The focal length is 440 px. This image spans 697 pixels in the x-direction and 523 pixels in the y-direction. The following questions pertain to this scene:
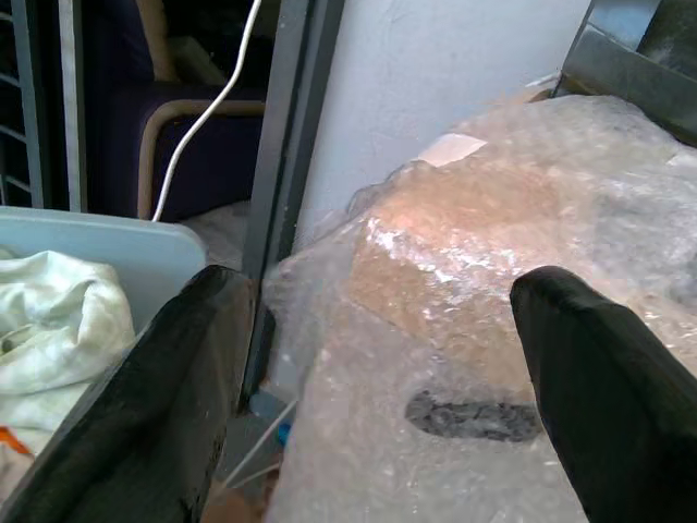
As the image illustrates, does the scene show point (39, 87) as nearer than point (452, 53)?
No

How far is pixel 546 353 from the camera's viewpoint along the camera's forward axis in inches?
3.50

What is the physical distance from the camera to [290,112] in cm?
74.8

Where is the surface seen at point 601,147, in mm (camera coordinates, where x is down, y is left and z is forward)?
(-54, -124, 215)

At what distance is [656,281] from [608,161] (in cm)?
6.9

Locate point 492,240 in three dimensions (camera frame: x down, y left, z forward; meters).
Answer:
(-0.008, -0.061, 0.185)

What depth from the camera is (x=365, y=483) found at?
22.3cm

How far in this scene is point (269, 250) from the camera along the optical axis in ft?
2.826

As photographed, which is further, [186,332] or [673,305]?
[673,305]

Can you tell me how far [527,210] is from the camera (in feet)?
0.612

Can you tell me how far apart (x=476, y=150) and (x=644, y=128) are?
9.4 centimetres

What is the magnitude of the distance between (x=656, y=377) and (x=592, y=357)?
1.0cm

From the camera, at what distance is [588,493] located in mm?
75

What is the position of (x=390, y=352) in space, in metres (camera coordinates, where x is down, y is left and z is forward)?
(0.045, -0.020, 0.210)

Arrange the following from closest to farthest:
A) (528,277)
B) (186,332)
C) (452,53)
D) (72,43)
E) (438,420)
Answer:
(186,332) < (528,277) < (438,420) < (452,53) < (72,43)

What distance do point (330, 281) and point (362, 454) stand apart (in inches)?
3.51

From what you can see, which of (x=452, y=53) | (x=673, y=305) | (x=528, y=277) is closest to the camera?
(x=528, y=277)

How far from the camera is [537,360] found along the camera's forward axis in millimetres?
94

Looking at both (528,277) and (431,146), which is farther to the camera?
(431,146)

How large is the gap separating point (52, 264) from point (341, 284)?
0.313 m

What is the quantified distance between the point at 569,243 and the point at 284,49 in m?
0.651

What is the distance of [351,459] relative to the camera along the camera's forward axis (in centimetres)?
22.8

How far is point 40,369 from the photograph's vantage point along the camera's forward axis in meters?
0.331
